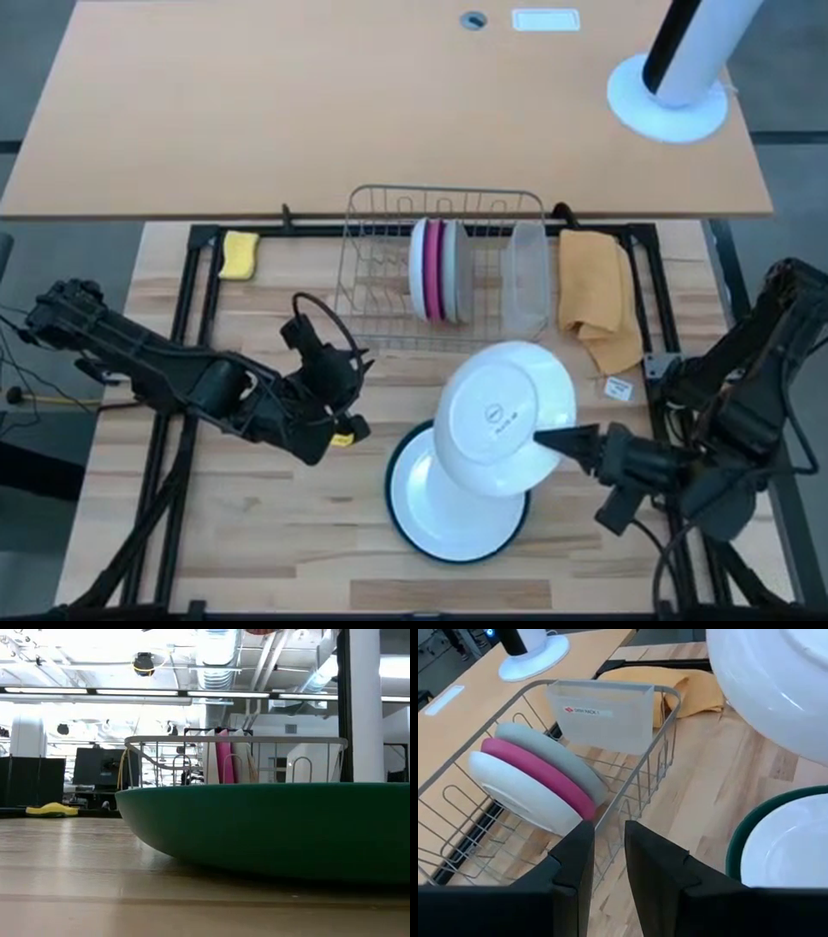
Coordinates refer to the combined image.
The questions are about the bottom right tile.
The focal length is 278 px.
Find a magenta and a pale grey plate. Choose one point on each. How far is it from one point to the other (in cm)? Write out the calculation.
Magenta: pixel (542, 774), depth ~ 33.3 cm
Pale grey plate: pixel (556, 757), depth ~ 34.5 cm
Difference across the image ~ 2.6 cm
Depth difference = 34.5 - 33.3 = 1.2 cm
Total distance = sqrt(difference across the image**2 + depth difference**2) = sqrt(2.6**2 + 1.2**2) = 2.9 cm
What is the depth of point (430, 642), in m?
4.538
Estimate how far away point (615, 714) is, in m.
0.421
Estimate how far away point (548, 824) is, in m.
0.372
